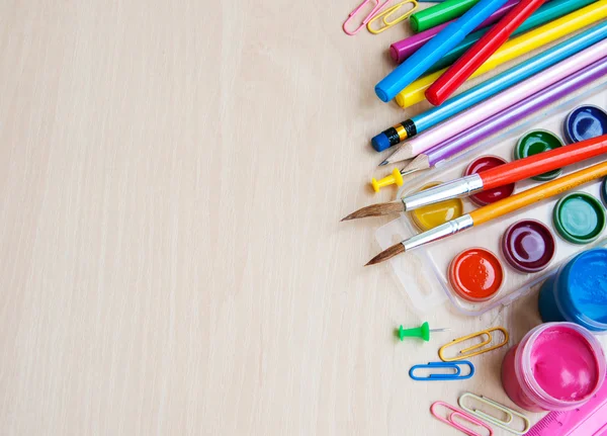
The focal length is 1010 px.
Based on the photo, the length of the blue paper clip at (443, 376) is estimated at 0.027m.
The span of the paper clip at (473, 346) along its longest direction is 0.030m.
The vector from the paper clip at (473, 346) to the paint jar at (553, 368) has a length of 0.034m.
